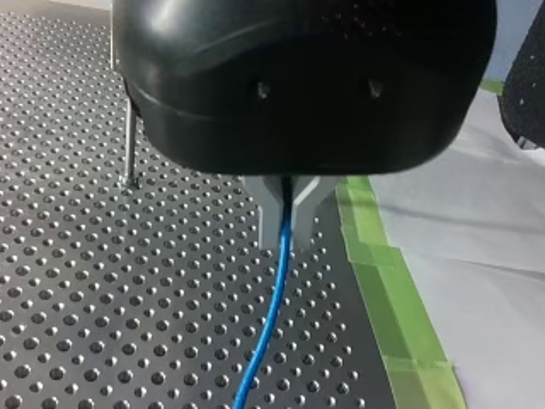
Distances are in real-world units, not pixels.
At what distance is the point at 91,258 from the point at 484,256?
352 millimetres

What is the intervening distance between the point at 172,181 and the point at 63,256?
131mm

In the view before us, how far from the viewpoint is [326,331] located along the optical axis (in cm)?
37.4

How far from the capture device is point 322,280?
415 millimetres

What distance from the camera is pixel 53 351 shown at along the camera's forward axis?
31.3 cm

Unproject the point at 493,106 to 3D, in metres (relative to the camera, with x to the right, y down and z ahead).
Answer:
(0.333, -0.148, 0.813)

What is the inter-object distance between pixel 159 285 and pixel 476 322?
0.250 meters

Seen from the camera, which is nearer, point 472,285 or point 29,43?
point 472,285

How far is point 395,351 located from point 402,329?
0.078 ft

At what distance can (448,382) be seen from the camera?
363 mm

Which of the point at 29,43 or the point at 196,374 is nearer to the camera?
the point at 196,374

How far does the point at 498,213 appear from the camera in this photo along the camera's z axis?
1.862 feet

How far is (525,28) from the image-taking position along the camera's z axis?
38.85 inches

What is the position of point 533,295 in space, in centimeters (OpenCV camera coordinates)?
(22.7, 8.0, 46.3)

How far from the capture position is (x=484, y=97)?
32.39 inches

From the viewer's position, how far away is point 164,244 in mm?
409

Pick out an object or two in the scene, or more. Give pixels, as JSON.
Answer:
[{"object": "blue cable", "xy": [273, 309]}]

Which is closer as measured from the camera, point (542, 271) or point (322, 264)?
point (322, 264)
